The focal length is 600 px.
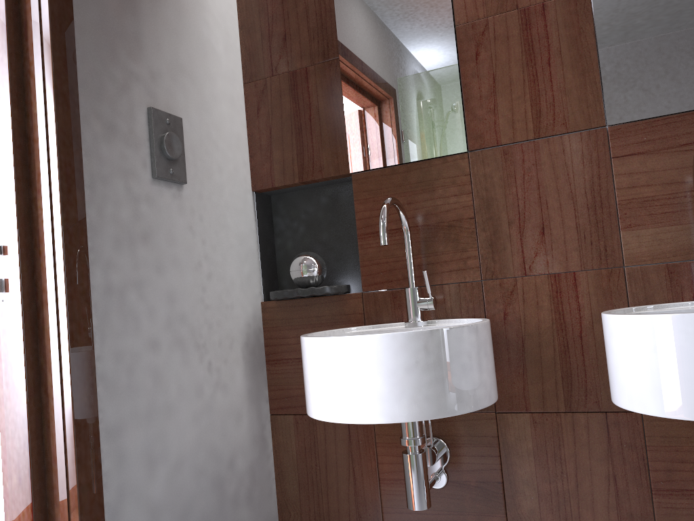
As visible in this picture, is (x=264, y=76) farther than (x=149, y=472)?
Yes

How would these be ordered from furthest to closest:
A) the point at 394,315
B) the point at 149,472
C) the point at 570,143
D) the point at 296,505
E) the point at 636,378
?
the point at 296,505, the point at 394,315, the point at 570,143, the point at 149,472, the point at 636,378

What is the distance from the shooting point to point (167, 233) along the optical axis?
4.52ft

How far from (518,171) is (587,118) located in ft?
0.62

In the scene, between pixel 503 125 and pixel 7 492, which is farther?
pixel 503 125

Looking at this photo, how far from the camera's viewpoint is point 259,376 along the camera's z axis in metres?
1.66

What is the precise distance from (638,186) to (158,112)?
109cm

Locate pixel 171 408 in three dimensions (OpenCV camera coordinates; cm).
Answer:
(-39, 33, 133)

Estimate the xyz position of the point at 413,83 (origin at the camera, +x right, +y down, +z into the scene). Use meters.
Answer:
(0.17, -0.45, 1.54)

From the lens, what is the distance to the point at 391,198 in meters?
1.38

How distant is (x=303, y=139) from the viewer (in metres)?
1.67

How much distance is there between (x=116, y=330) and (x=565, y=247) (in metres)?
1.00

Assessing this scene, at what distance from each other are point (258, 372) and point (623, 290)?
95cm

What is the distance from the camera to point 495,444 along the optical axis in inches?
56.5

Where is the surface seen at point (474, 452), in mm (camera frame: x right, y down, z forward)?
(309, 465, 1454)

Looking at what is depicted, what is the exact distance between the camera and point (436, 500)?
1.49 m

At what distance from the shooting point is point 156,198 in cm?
136

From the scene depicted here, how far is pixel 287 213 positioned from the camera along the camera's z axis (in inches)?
71.5

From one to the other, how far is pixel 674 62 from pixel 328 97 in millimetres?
830

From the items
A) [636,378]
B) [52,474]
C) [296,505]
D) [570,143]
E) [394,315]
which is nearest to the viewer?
[636,378]

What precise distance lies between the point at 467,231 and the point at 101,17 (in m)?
0.95

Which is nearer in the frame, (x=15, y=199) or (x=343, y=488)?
(x=15, y=199)

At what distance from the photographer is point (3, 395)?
3.67 feet
